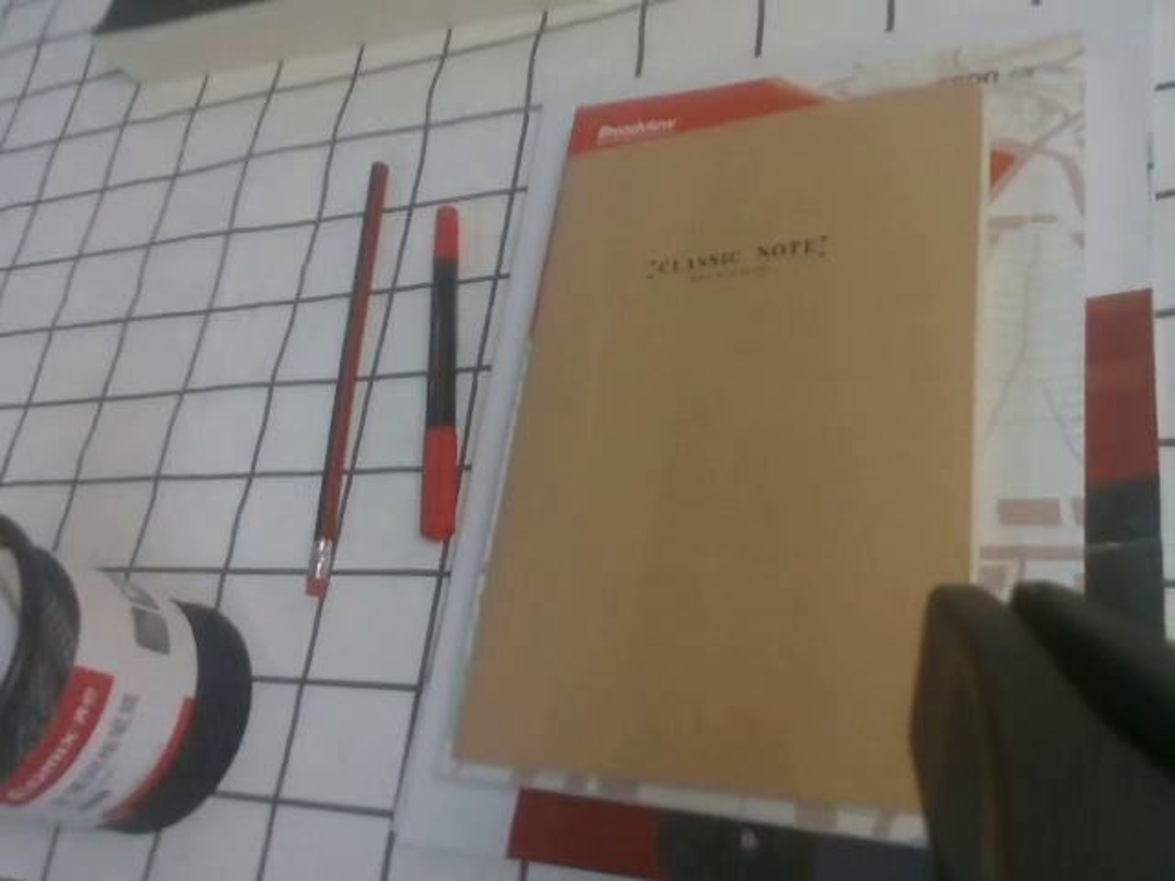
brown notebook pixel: (x=753, y=421)
